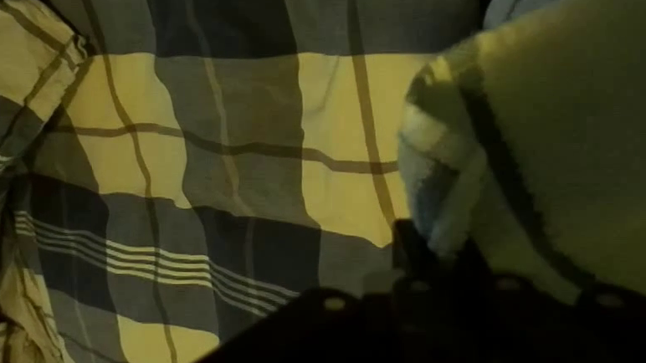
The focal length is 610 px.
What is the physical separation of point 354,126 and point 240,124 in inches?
4.25

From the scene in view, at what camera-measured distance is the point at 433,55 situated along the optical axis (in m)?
0.336

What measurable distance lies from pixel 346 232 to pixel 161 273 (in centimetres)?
25.3

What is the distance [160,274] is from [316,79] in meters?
0.312

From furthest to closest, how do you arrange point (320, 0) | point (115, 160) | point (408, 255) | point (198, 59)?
point (115, 160) → point (198, 59) → point (320, 0) → point (408, 255)

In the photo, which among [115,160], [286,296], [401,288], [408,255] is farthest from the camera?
[115,160]

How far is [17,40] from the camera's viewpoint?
54.1 centimetres

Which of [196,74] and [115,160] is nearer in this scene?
[196,74]

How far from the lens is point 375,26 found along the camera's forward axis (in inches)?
13.80

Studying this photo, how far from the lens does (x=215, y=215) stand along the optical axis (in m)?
0.530

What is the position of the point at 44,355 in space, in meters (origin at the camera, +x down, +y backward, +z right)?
(0.260, -0.915, -0.415)

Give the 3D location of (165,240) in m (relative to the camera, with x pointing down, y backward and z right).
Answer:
(0.057, -0.594, -0.153)

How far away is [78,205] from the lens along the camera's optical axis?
67.1cm

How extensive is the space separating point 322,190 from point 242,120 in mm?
81

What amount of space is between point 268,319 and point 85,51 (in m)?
0.495

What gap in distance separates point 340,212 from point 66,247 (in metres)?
0.421

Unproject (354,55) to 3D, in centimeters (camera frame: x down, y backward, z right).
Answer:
(-7.5, -36.7, 1.9)

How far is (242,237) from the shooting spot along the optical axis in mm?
520

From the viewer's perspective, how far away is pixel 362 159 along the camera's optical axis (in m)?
0.399

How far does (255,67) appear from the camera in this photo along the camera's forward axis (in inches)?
16.84

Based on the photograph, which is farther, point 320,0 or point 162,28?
point 162,28

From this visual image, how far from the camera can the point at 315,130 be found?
1.379 ft
